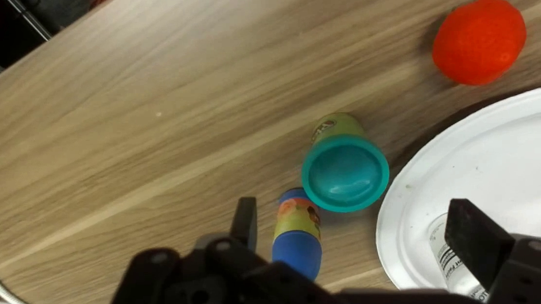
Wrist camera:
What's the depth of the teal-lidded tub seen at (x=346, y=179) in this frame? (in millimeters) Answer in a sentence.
The estimated depth of the teal-lidded tub seen at (x=346, y=179) from the camera is 211 mm.
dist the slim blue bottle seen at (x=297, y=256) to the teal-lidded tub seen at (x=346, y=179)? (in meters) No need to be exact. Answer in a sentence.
Measured in 3D, the distance from the slim blue bottle seen at (x=297, y=256) to the teal-lidded tub seen at (x=346, y=179) is 0.06 m.
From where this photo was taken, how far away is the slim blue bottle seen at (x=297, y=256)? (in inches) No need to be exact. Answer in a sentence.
The slim blue bottle seen at (x=297, y=256) sits 8 in from the camera.
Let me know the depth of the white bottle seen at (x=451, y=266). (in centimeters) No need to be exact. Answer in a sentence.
The depth of the white bottle seen at (x=451, y=266) is 24 cm.
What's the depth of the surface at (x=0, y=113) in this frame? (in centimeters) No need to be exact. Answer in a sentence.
Looking through the camera, the surface at (x=0, y=113) is about 27 cm away.
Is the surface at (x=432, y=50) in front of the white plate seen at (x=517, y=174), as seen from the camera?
yes
